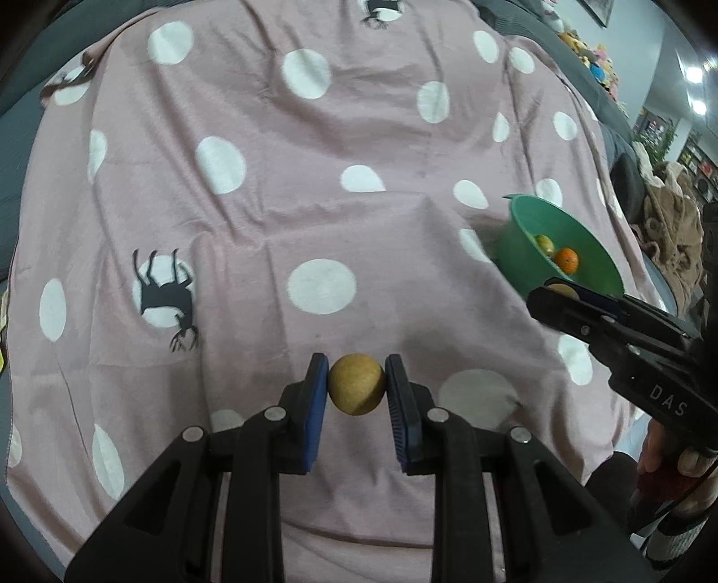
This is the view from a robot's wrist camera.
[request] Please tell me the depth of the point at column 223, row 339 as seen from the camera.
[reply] About 197 mm
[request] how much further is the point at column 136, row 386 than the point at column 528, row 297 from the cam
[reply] About 41 mm
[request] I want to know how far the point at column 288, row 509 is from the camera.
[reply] About 124 mm
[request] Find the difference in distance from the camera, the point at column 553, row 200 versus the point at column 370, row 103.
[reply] About 128 mm
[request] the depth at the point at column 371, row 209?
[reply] About 333 mm
